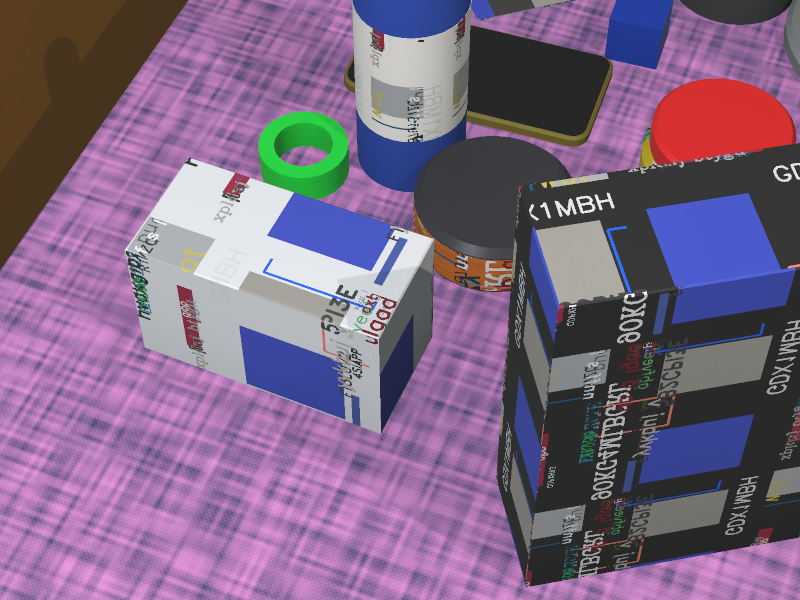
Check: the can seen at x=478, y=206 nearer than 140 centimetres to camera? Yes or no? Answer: Yes
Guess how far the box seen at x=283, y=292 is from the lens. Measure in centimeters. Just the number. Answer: 78.9
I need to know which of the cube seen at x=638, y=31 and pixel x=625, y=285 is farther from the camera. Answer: cube seen at x=638, y=31
